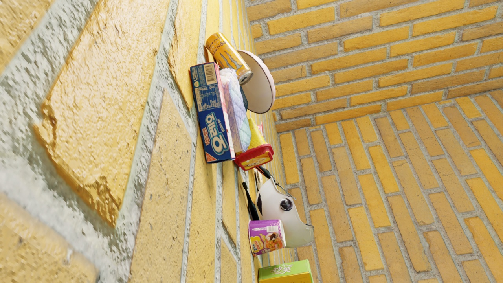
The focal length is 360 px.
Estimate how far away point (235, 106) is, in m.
0.853
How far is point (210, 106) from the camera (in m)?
0.729
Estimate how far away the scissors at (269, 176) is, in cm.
137.2
